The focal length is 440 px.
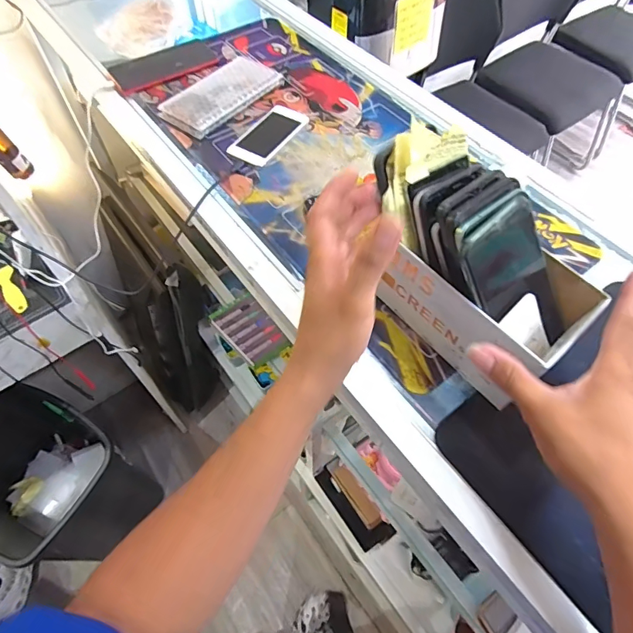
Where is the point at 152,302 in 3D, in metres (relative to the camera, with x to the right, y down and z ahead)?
(-0.393, -0.033, 1.055)

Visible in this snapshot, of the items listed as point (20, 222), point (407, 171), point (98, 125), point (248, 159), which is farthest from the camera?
point (98, 125)

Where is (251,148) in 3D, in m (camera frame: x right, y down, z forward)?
(-0.087, -0.225, 0.592)

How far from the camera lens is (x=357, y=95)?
2.188 ft

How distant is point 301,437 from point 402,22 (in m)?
1.075

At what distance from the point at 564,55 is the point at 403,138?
2144 millimetres

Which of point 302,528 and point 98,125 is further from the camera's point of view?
point 302,528

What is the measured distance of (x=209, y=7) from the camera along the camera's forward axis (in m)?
1.092

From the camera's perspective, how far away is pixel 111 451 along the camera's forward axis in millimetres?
941

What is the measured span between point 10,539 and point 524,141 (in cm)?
213.1

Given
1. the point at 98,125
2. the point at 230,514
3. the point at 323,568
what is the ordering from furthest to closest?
the point at 323,568 > the point at 98,125 > the point at 230,514

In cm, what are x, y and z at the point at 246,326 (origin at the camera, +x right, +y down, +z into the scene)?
(-14.9, 2.1, 93.8)

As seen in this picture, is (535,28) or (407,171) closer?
(407,171)

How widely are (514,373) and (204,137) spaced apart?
503mm

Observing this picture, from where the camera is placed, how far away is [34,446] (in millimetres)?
1196

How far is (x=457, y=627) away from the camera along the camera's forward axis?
0.889 m

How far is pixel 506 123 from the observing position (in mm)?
1745

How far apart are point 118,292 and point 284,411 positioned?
1.291 meters

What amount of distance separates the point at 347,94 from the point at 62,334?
2.177 ft

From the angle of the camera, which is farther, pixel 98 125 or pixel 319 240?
pixel 98 125

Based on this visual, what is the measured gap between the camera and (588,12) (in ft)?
7.164

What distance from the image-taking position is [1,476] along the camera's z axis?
3.733 feet

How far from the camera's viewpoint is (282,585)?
1.227 meters
